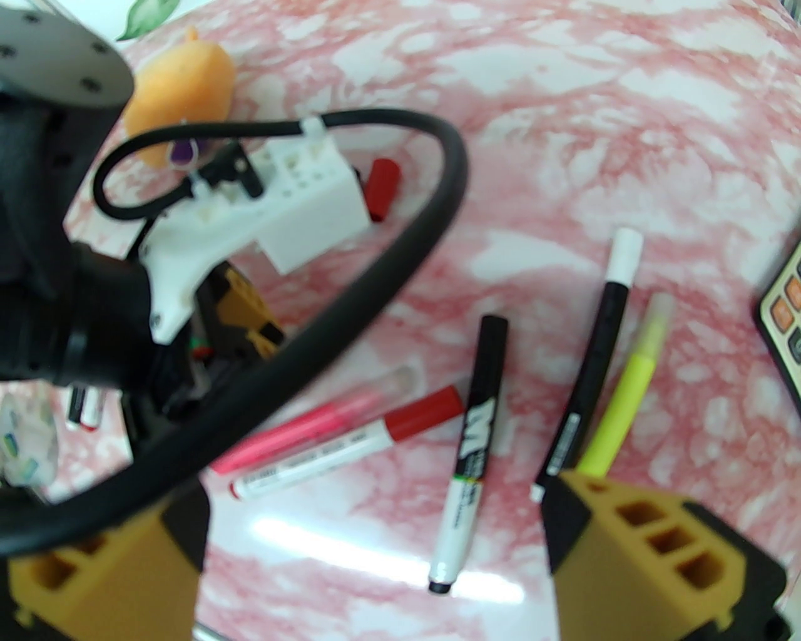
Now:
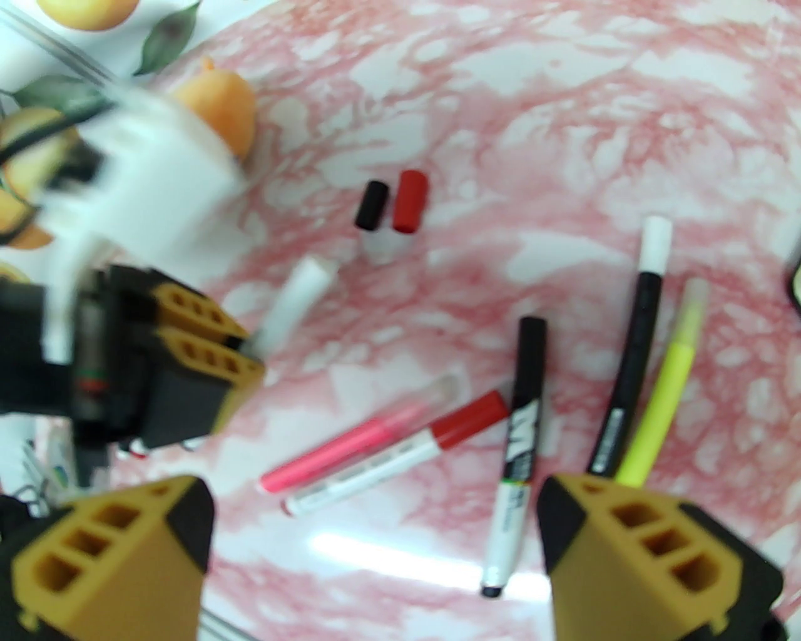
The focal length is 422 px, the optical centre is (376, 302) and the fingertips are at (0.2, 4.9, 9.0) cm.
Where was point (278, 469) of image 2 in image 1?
[229, 451]
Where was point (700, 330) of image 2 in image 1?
[662, 344]
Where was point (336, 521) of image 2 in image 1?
[283, 507]
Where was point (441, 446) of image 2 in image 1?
[394, 438]
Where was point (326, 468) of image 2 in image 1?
[276, 452]
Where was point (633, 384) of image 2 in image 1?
[592, 390]
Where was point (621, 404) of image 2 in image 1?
[578, 410]
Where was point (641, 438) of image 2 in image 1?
[597, 445]
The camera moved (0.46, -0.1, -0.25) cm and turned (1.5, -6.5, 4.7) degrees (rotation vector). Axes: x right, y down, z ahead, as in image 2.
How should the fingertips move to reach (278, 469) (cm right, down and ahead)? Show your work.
Same point in image 1: (229, 451)
Lens distortion: too large to triangulate
Depth ~ 23.5 cm
Right of the camera ~ -5.9 cm
Down from the camera ~ 10.2 cm
Offset = (right, down, depth) - fingertips = (-5.9, 10.2, 23.5) - (0.2, 4.9, 9.0) = (-6.1, 5.3, 14.5) cm
Would closing now pinch that exact spot? no
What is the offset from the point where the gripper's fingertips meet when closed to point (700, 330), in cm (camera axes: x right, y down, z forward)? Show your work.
Same point in image 1: (662, 344)
Lens distortion: too large to triangulate
Depth ~ 15.5 cm
Right of the camera ~ 15.9 cm
Down from the camera ~ 1.4 cm
Offset = (right, down, depth) - fingertips = (15.9, 1.4, 15.5) - (0.2, 4.9, 9.0) = (15.7, -3.5, 6.5) cm
Would closing now pinch that exact spot? no
